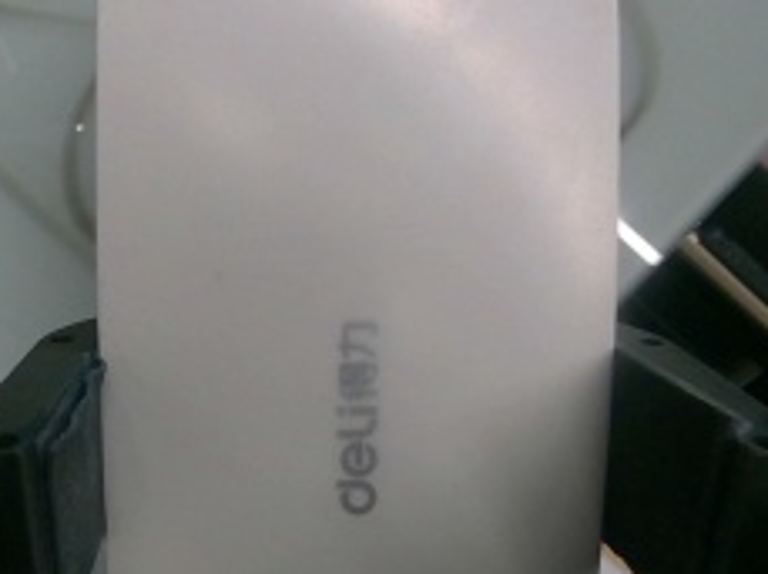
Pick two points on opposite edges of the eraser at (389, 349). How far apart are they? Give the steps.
True size ≈ 6.2 cm
Edges: (102, 349), (612, 349)
Size in the image = 612 - 102 = 510 px
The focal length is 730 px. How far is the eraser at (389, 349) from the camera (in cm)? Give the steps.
Depth = focal length × true size / size in the image = 730 × 6.2 / 510 = 8.9 cm
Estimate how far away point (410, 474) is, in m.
0.089
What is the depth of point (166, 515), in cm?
9.0
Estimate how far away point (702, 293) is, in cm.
120.5
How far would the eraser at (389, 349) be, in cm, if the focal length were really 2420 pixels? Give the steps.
Depth = focal length × true size / size in the image = 2420 × 6.2 / 510 = 29.4 cm
